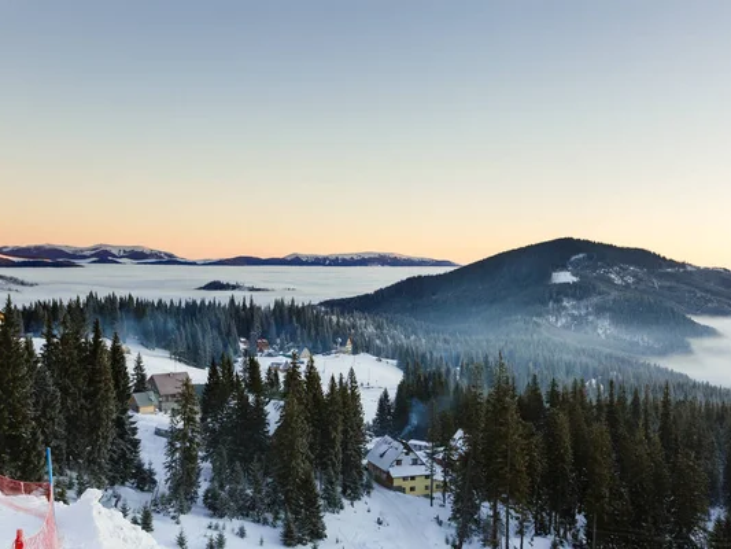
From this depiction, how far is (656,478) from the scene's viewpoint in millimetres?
46320

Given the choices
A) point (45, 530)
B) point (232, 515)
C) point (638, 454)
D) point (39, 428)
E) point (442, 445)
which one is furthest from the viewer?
point (442, 445)

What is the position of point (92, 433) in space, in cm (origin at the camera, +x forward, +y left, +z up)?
(3796, 1973, -1146)

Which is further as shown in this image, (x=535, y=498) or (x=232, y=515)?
(x=535, y=498)

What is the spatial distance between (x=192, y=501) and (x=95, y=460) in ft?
25.4

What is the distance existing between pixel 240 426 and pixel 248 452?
2.47 meters

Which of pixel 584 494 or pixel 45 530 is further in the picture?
pixel 584 494

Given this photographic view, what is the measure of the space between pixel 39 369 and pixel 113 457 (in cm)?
892

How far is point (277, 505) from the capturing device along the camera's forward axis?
41.5 m

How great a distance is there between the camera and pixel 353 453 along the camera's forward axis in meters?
53.5

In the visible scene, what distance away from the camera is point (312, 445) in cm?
4946

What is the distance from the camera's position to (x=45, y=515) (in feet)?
57.4

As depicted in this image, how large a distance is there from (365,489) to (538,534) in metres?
17.6

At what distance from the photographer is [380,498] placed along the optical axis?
55.8m

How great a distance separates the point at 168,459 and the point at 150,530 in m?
23.3

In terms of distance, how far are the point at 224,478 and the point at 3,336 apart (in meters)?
20.8

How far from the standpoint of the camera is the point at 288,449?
41.3 metres

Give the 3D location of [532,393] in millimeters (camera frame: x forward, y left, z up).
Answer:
(65634, -20797, -14766)

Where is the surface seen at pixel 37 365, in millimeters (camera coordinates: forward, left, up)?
(36848, 23020, -6415)

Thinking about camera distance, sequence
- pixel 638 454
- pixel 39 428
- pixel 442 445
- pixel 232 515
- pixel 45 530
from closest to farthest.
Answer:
pixel 45 530 < pixel 39 428 < pixel 232 515 < pixel 638 454 < pixel 442 445

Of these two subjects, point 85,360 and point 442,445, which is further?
point 442,445

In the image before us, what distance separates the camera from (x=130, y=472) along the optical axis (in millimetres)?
41438

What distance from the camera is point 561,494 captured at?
159 ft
